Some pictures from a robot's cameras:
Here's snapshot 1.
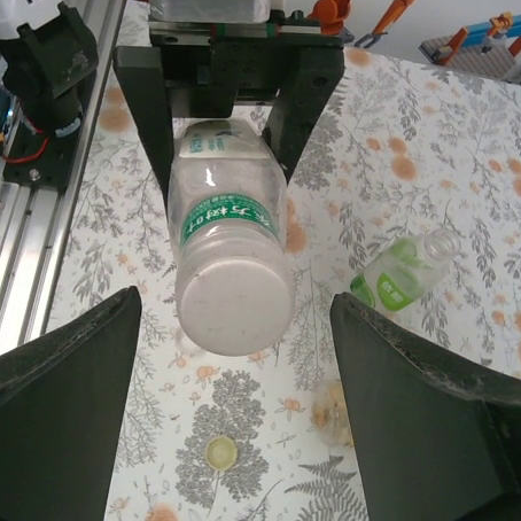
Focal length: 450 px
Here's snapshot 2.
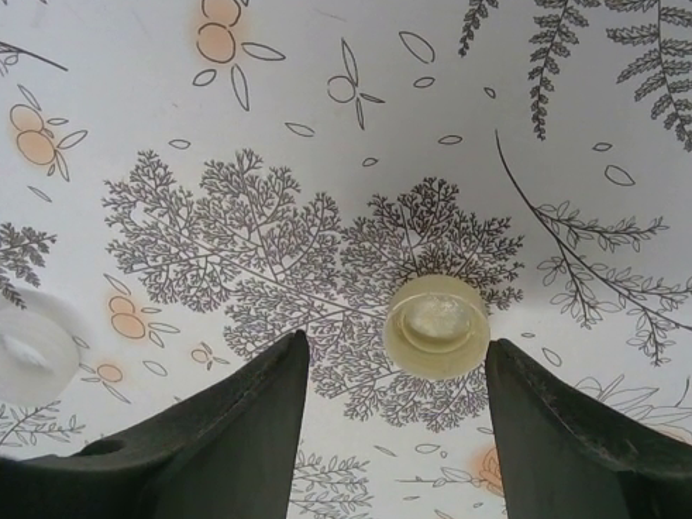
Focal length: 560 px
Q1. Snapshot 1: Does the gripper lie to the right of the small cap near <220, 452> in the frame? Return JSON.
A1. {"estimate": true}

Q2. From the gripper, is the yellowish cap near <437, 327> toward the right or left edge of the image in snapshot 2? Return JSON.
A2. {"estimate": "right"}

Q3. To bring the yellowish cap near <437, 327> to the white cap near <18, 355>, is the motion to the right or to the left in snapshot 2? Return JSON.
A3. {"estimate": "left"}

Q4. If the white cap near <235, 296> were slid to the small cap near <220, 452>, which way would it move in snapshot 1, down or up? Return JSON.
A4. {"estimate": "down"}

